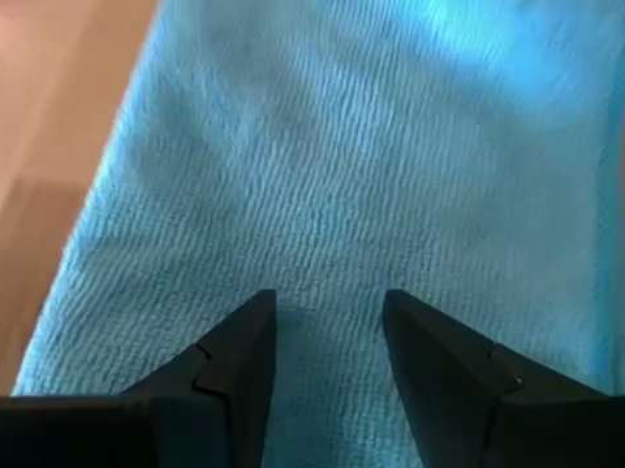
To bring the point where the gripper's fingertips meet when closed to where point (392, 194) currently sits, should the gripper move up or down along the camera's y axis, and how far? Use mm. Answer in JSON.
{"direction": "up", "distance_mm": 32}

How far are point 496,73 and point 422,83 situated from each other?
0.027 metres

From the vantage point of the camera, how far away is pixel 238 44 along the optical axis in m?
0.140

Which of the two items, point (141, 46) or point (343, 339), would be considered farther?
point (141, 46)

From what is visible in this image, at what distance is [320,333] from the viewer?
0.114 meters

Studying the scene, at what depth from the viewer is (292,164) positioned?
0.420 feet

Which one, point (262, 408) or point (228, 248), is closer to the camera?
point (262, 408)

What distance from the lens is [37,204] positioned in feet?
0.425

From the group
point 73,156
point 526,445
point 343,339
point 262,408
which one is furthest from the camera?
point 73,156

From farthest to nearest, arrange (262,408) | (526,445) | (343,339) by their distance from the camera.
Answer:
(343,339), (262,408), (526,445)

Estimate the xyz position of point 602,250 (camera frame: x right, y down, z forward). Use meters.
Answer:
(0.087, 0.005, 0.128)

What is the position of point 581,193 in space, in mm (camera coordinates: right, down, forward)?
(84, -13, 134)

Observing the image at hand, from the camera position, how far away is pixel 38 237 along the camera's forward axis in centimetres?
12.6

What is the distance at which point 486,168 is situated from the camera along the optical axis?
13.5cm

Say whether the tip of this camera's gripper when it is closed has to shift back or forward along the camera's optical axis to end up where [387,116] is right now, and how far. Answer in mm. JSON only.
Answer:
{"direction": "forward", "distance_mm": 28}

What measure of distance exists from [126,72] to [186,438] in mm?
146

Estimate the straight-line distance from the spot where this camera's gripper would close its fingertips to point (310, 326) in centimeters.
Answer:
1.0

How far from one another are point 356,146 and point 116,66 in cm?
9.3

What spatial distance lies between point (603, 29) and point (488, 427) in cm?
16.0

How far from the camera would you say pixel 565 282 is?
0.124 m

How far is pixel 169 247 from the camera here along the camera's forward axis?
114 millimetres

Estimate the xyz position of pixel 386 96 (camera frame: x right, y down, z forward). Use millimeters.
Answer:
(24, -45, 140)

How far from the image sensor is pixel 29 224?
127 mm

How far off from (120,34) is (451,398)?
16.4 centimetres

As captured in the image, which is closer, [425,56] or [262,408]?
[262,408]

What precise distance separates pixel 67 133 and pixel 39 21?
55mm

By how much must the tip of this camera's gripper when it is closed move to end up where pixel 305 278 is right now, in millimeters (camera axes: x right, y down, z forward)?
(-9, -8, 8)
